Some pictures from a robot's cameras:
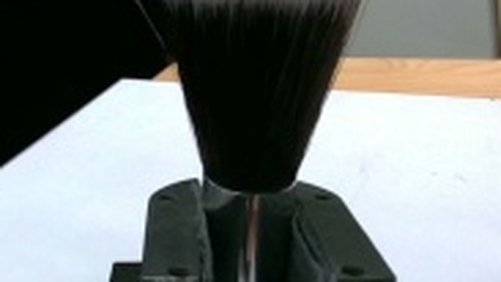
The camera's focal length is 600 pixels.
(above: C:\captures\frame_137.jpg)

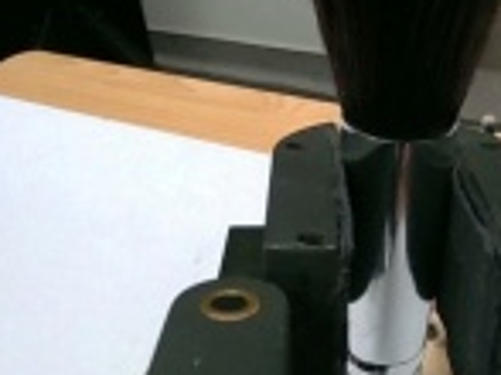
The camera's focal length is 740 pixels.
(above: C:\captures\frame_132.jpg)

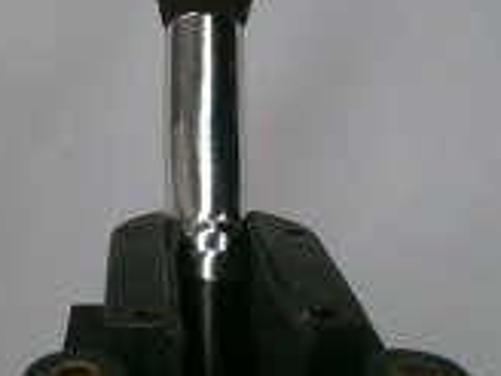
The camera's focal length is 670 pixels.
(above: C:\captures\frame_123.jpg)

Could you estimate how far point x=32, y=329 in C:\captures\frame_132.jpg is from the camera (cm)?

38.5 centimeters.

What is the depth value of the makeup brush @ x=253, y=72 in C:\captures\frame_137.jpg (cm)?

7.6 centimeters.

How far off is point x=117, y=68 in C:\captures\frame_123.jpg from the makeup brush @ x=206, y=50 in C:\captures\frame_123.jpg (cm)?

11.5 centimeters.

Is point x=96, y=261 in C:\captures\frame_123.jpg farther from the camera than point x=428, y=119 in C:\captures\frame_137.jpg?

No.

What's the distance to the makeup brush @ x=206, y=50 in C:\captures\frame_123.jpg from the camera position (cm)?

9.4 centimeters.

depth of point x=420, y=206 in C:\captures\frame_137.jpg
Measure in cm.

35.6 centimeters.

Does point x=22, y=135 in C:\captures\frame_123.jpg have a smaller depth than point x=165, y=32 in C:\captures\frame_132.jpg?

Yes.

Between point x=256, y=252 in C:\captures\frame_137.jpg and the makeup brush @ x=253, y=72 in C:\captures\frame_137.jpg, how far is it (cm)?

2.7 centimeters.

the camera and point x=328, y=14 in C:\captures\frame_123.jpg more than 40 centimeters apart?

No.

